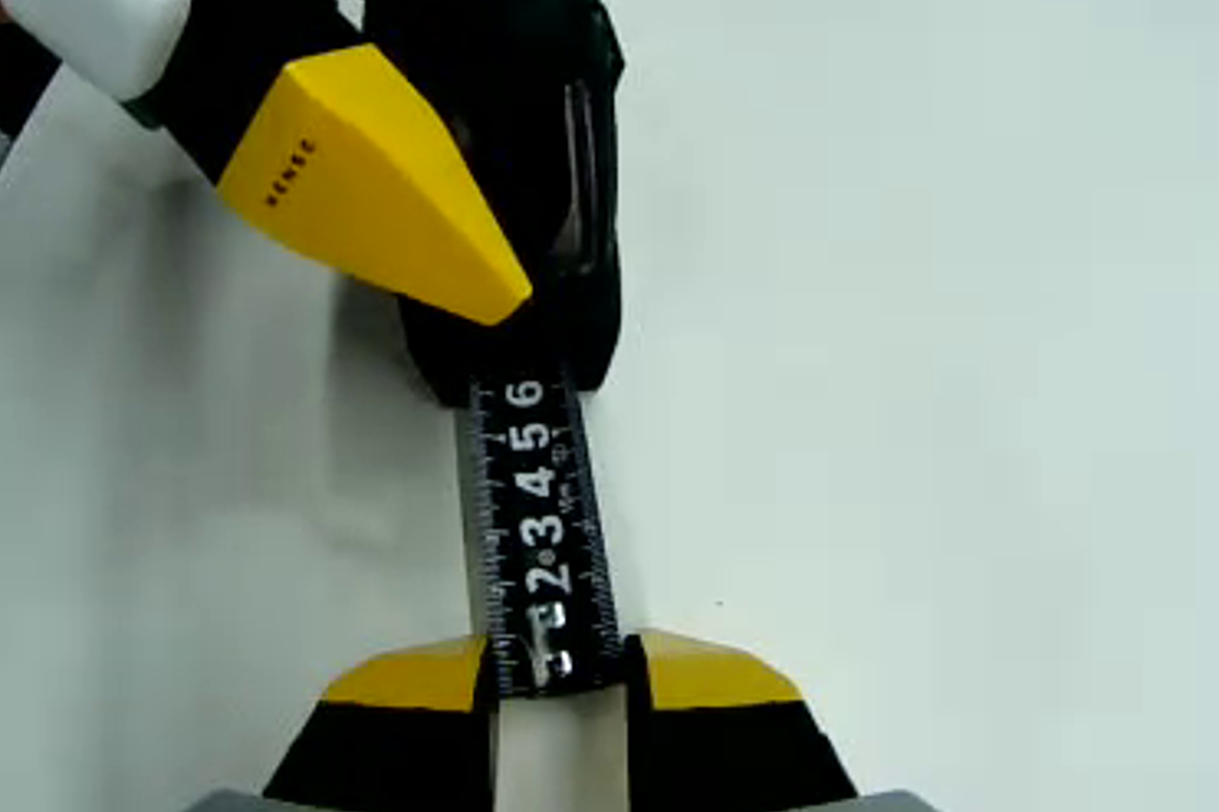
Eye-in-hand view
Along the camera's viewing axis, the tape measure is twelve centimetres out.
